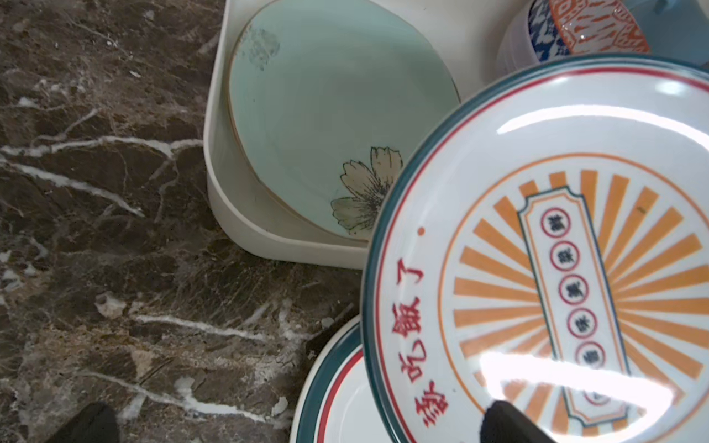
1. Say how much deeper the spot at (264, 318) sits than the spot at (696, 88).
approx. 8.6 centimetres
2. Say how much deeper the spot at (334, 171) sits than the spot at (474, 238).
approx. 12.2 centimetres
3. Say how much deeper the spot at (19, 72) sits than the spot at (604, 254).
approx. 4.4 centimetres
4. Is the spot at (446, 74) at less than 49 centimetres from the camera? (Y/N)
Y
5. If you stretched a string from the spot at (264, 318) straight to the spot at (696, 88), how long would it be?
approx. 22.8 centimetres
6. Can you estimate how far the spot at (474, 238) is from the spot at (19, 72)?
approx. 28.6 centimetres
